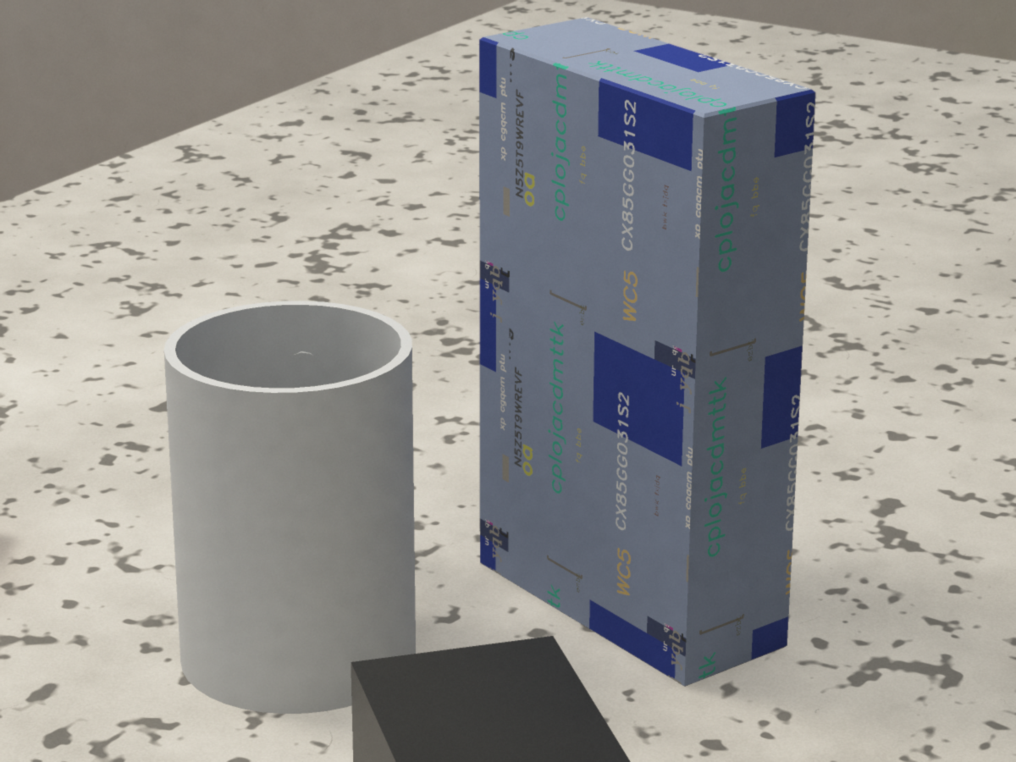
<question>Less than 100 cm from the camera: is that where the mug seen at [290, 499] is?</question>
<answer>yes</answer>
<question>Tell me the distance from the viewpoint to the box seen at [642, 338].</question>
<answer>about 68.2 cm</answer>
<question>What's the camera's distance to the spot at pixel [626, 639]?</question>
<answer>about 72.1 cm</answer>
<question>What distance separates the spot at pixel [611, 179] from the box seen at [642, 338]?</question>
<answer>about 4.4 cm</answer>
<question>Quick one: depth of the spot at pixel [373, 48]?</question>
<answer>about 357.0 cm</answer>
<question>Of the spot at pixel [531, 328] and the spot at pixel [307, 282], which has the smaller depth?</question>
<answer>the spot at pixel [531, 328]</answer>
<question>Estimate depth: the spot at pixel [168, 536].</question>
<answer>about 79.2 cm</answer>
